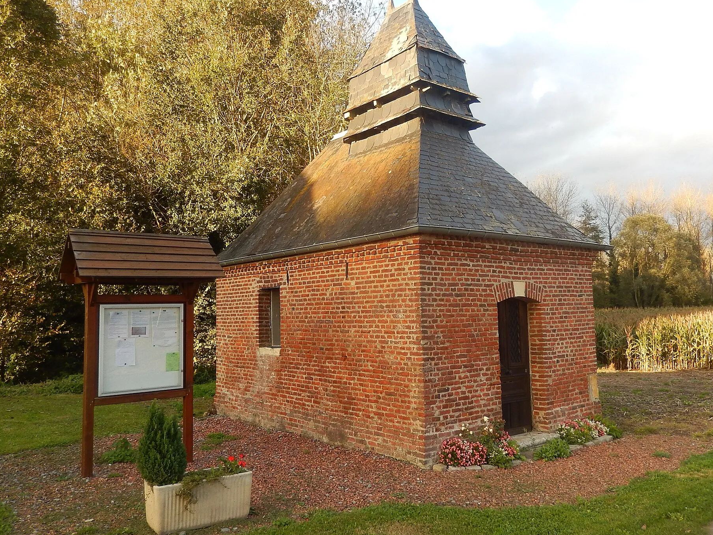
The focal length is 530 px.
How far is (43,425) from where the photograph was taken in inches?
417

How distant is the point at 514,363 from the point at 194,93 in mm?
12537

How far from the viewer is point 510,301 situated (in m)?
8.97

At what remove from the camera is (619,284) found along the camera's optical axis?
35.5 m

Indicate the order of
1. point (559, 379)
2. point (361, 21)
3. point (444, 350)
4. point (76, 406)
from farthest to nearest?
point (361, 21) > point (76, 406) > point (559, 379) > point (444, 350)

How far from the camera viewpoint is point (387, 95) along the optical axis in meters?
10.3

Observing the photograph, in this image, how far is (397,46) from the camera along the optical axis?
10.5 meters

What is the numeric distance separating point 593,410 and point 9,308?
52.8ft

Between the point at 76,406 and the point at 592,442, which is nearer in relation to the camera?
the point at 592,442

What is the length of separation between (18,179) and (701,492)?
17.5 meters

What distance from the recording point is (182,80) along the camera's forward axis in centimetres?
1614

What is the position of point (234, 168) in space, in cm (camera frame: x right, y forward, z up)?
(-348, 1501, 284)

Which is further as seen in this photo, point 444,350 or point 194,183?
point 194,183

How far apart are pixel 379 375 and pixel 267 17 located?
14730 millimetres

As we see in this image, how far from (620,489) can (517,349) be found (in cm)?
304

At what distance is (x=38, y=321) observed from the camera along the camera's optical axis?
1645 cm

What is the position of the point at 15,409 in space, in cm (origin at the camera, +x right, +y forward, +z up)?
(-791, 1237, -328)

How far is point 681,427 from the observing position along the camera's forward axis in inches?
368

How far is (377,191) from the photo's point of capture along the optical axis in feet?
29.1

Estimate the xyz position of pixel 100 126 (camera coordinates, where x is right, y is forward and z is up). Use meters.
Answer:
(-7.64, 15.79, 4.22)

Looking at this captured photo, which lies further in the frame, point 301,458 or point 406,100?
point 406,100

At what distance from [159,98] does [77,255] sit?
10.5 metres

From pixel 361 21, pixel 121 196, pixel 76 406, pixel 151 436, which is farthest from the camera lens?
pixel 361 21
